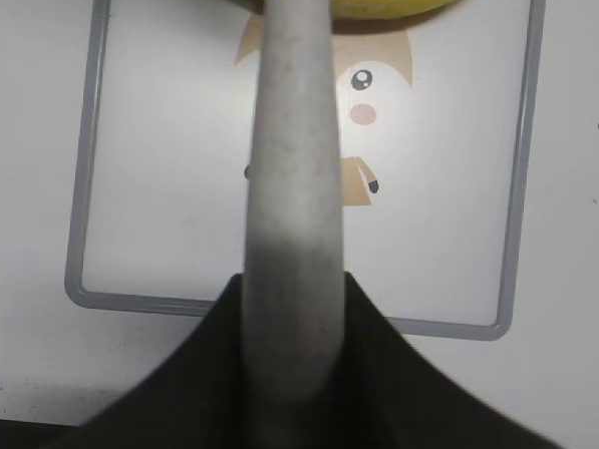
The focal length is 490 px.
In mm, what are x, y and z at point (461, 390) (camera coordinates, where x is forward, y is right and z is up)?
(74, 24, -24)

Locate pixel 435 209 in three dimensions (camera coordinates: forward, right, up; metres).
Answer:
(0.249, 0.069, 0.007)

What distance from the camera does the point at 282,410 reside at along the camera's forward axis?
82mm

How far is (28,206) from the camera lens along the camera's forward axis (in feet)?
0.792

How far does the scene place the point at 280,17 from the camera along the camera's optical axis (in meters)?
0.090

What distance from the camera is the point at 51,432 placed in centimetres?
24.5

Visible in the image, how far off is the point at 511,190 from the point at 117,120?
0.199m

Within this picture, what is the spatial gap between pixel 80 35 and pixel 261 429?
0.733 feet

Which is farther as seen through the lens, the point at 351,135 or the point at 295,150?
the point at 351,135

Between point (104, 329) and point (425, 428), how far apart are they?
0.217 m

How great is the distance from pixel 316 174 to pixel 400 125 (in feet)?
0.569

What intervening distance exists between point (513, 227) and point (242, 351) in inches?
8.02

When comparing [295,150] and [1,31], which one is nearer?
[295,150]

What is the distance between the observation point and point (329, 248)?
0.279ft

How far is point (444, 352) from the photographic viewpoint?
10.18 inches

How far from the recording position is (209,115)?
241 millimetres

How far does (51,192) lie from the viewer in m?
0.242

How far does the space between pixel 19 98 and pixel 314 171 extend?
0.699 feet

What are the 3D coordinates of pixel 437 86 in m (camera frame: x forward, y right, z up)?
(0.246, 0.069, 0.069)

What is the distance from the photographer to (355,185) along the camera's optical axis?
0.809 ft
